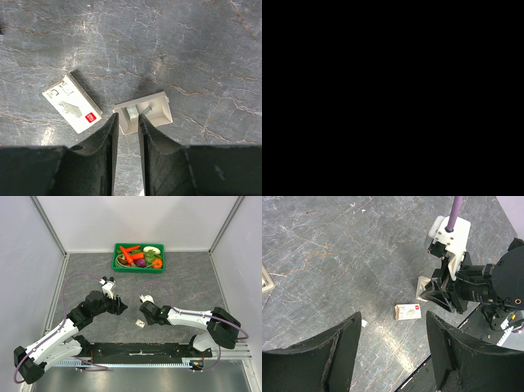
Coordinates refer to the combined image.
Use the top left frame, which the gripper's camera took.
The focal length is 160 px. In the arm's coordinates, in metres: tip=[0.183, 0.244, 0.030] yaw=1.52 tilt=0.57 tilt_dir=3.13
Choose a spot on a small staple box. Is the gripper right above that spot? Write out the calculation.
Small staple box: pixel (71, 108)
Spot straight below the gripper: (128, 110)
Error right in the image: about -0.053 m
Error up in the image: about 0.008 m
Image right, in the arm's axes = (cos(yaw), sin(yaw)) = (cos(1.52), sin(1.52)) = (0.051, 0.999)
Image up, in the arm's axes = (-sin(yaw), cos(yaw)) = (-0.999, 0.051)
Move = error right * image right + error up * image up = -0.053 * (0.051, 0.999) + 0.008 * (-0.999, 0.051) = (-0.011, -0.053) m
Target = tip + move = (0.183, 0.244) + (-0.011, -0.053) = (0.172, 0.191) m
Length of the move = sqrt((-0.011)^2 + (-0.053)^2) = 0.054 m
Lined up (within 0.02 m)? 0.054 >= 0.02, so no
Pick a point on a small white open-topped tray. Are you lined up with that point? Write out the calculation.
Small white open-topped tray: pixel (153, 110)
Spot straight below the gripper: (128, 110)
Error right in the image: about 0.025 m
Error up in the image: about 0.000 m
Image right, in the arm's axes = (cos(yaw), sin(yaw)) = (cos(1.52), sin(1.52)) = (0.051, 0.999)
Image up, in the arm's axes = (-sin(yaw), cos(yaw)) = (-0.999, 0.051)
Move = error right * image right + error up * image up = 0.025 * (0.051, 0.999) + 0.000 * (-0.999, 0.051) = (0.001, 0.025) m
Target = tip + move = (0.183, 0.244) + (0.001, 0.025) = (0.184, 0.269) m
Length of the move = sqrt(0.001^2 + 0.025^2) = 0.025 m
Lined up (within 0.02 m)? 0.025 >= 0.02, so no
